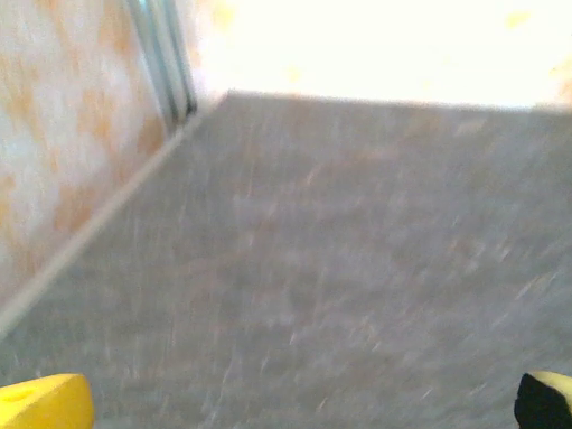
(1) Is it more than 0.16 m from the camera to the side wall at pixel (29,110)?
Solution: Yes.
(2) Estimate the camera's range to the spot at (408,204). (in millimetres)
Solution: 334
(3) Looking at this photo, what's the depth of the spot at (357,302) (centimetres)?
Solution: 26.7
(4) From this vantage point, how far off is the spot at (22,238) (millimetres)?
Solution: 379
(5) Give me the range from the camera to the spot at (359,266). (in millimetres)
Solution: 290
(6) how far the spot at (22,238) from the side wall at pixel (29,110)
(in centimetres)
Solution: 10.8
